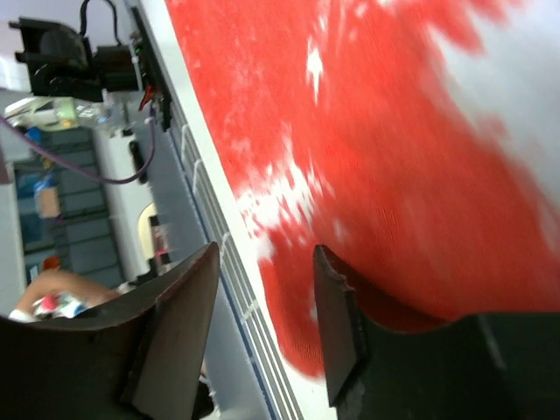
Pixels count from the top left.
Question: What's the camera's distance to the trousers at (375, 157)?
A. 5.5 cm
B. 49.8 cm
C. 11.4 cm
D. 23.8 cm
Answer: C

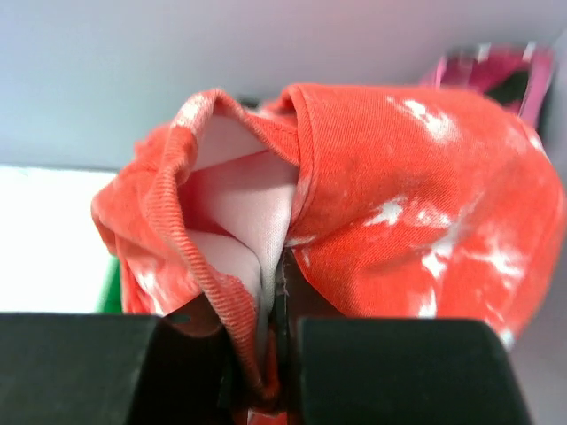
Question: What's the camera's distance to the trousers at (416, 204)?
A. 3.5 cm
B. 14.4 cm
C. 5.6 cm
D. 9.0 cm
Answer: B

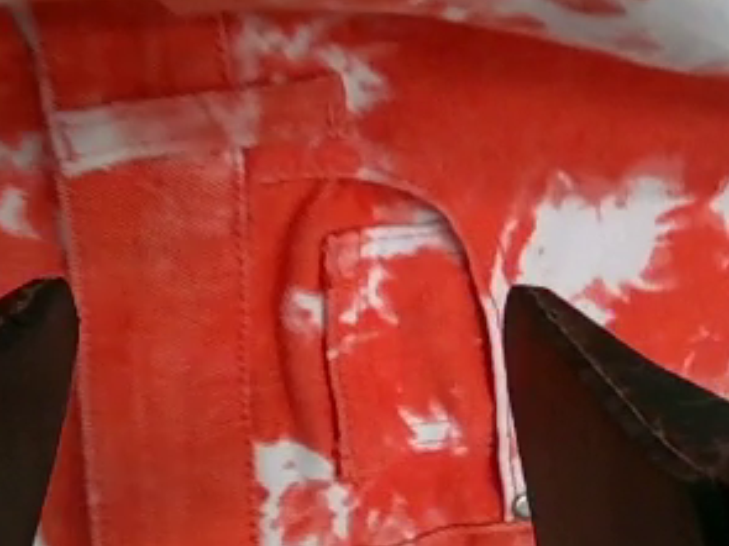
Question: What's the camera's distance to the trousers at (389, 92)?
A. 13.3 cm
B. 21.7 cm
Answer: B

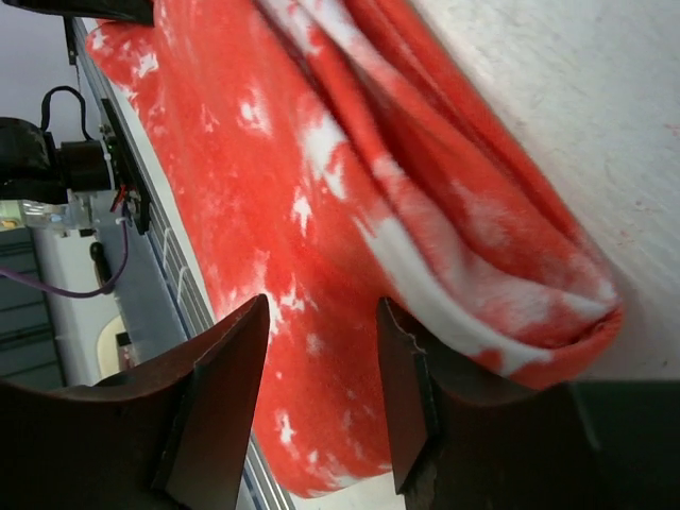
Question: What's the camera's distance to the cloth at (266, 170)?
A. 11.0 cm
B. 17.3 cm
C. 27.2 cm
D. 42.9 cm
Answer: B

